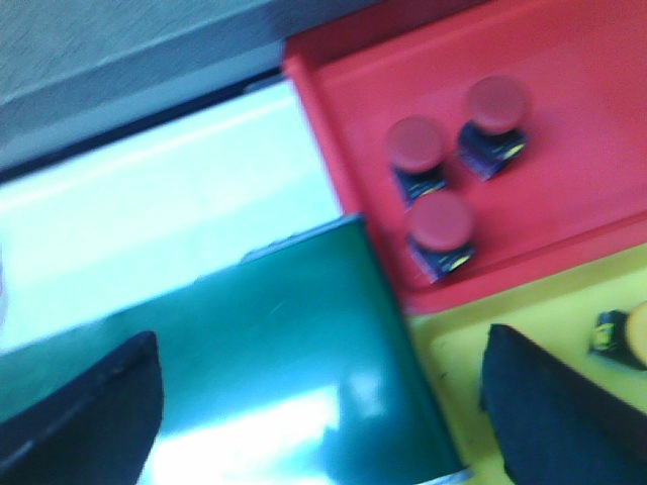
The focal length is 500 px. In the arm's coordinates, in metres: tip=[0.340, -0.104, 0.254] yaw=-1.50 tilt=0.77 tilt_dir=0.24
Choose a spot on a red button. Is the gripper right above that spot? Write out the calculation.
Red button: pixel (441, 219)
Where the gripper would land: (384, 410)
Gap right in the picture ≈ 0.040 m
Gap up in the picture ≈ 0.101 m
Picture right, in the arm's axes = (cos(yaw), sin(yaw)) = (cos(-1.50), sin(-1.50)) = (0.071, -0.997)
Picture up, in the arm's axes = (-sin(yaw), cos(yaw)) = (0.997, 0.071)
Move = gap right · picture right + gap up · picture up = 0.040 · (0.071, -0.997) + 0.101 · (0.997, 0.071) = (0.104, -0.033) m
Target = tip + move = (0.340, -0.104) + (0.104, -0.033) = (0.444, -0.137) m
Length of the move = √(0.104² + (-0.033)²) = 0.109 m
Lined up (within 0.02 m)? 0.109 ≥ 0.02, so no
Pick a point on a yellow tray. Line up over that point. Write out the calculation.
Yellow tray: pixel (556, 308)
Where the gripper would land: (384, 410)
Gap right in the picture ≈ 0.114 m
Gap up in the picture ≈ 0.065 m
Picture right, in the arm's axes = (cos(yaw), sin(yaw)) = (cos(-1.50), sin(-1.50)) = (0.071, -0.997)
Picture up, in the arm's axes = (-sin(yaw), cos(yaw)) = (0.997, 0.071)
Move = gap right · picture right + gap up · picture up = 0.114 · (0.071, -0.997) + 0.065 · (0.997, 0.071) = (0.073, -0.109) m
Target = tip + move = (0.340, -0.104) + (0.073, -0.109) = (0.413, -0.213) m
Length of the move = √(0.073² + (-0.109)²) = 0.131 m
Lined up already (within 0.02 m)? 0.131 ≥ 0.02, so no
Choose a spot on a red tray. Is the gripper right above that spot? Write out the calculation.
Red tray: pixel (567, 206)
Where the gripper would land: (384, 410)
Gap right in the picture ≈ 0.133 m
Gap up in the picture ≈ 0.135 m
Picture right, in the arm's axes = (cos(yaw), sin(yaw)) = (cos(-1.50), sin(-1.50)) = (0.071, -0.997)
Picture up, in the arm's axes = (-sin(yaw), cos(yaw)) = (0.997, 0.071)
Move = gap right · picture right + gap up · picture up = 0.133 · (0.071, -0.997) + 0.135 · (0.997, 0.071) = (0.144, -0.123) m
Target = tip + move = (0.340, -0.104) + (0.144, -0.123) = (0.484, -0.227) m
Length of the move = √(0.144² + (-0.123)²) = 0.189 m
Lined up (within 0.02 m)? 0.189 ≥ 0.02, so no
